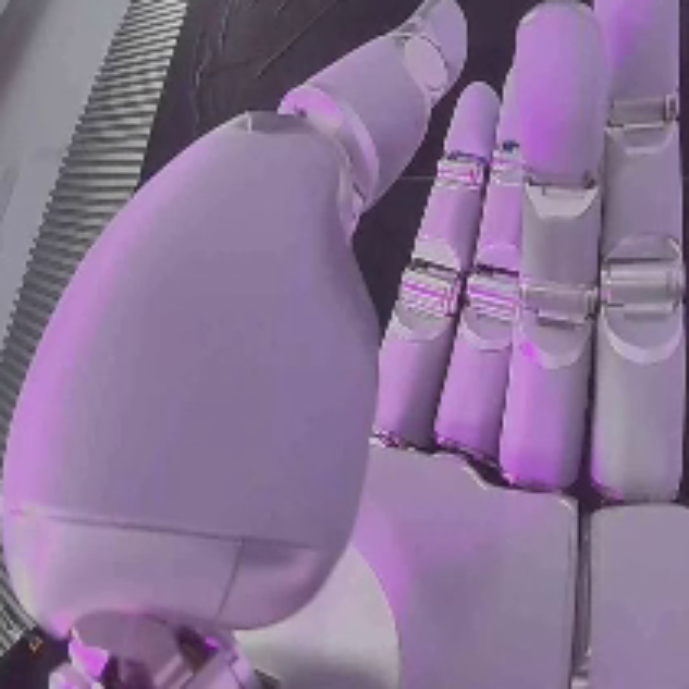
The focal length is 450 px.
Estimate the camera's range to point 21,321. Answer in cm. Estimated at 125.2 cm.
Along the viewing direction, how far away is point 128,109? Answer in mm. Somewhere near 1193 mm.
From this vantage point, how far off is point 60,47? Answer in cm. About 145.1 cm from the camera.
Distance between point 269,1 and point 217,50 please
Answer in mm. They're about 173 mm apart.
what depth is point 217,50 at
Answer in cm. Maybe 101.3 cm.
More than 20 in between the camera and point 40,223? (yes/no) Yes.
